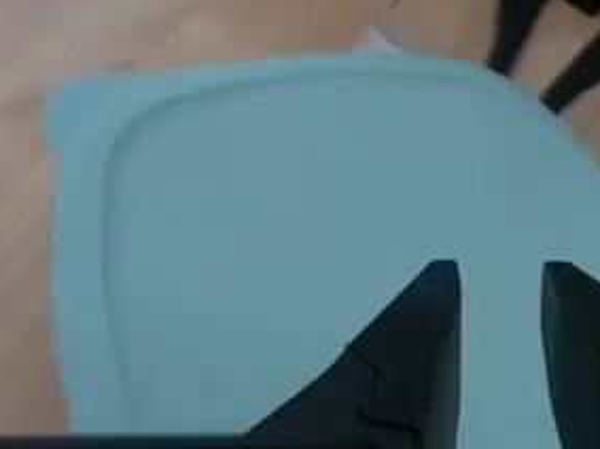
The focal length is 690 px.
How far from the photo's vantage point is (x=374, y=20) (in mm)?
393

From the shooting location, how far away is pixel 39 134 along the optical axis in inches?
11.60

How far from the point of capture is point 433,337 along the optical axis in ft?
0.254

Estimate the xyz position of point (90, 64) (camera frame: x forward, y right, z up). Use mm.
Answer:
(327, -92, 72)

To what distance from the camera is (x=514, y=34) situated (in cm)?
25.3

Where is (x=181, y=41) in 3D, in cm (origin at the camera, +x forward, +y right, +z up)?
(35.0, -5.7, 9.0)

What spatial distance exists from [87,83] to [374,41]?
5.95 inches

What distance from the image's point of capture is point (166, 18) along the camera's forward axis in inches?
14.17

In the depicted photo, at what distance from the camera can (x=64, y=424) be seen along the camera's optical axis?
22.1 centimetres

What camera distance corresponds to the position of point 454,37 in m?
0.399

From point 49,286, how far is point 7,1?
0.167m

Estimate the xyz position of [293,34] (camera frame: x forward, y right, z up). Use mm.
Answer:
(370, -3, 102)

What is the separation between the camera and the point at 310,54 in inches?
14.23

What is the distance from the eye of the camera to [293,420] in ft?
0.207

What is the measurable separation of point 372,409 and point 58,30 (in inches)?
12.52

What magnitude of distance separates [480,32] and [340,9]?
0.088 m
